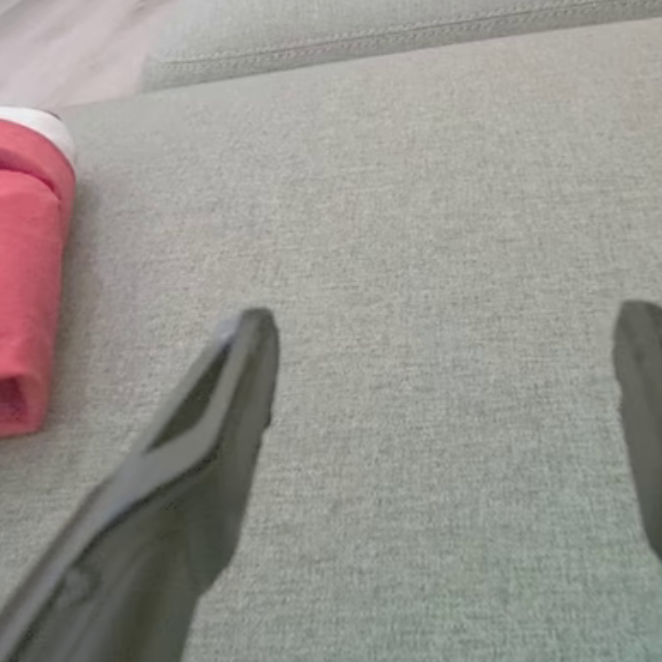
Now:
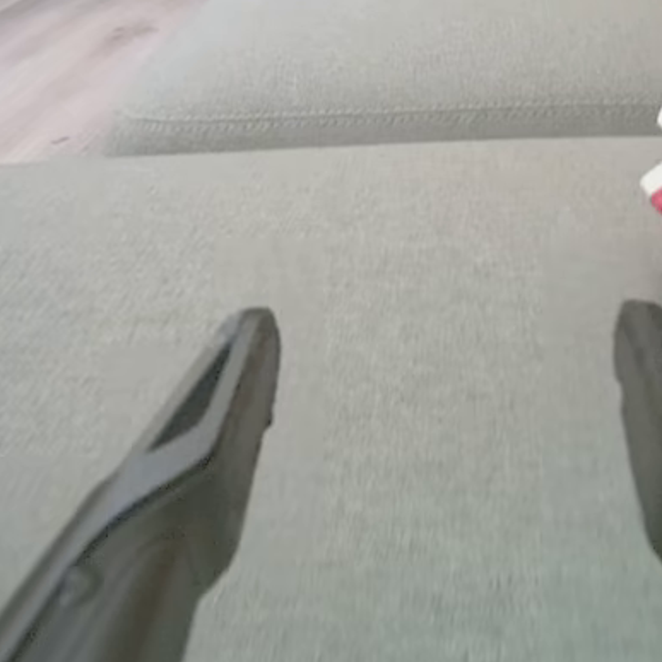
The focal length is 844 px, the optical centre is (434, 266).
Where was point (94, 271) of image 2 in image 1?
[142, 177]
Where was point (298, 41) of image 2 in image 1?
out of view
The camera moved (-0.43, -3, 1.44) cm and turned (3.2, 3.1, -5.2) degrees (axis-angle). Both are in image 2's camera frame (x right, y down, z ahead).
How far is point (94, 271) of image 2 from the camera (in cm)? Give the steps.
In image 1: (142, 177)
Lens distortion: small
Without the rotation = (142, 177) rotated by (-3.2, -3.1, 5.2) degrees = (99, 195)
Shift in y = 195 - 271 = -76 px
Pixels from centre = 195 - 266 = -71 px
Depth = (focal length · move down - pixels from centre · move ahead) / shift = (844 · (-3) - (-71) · 1.44) / (-76) = (-2532 - (-102.24)) / (-76) = -2429.76 / (-76) = 32.0 cm
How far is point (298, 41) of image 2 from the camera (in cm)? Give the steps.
In image 1: out of view, so can't triangulate
Depth by eye ≈ 65.2 cm
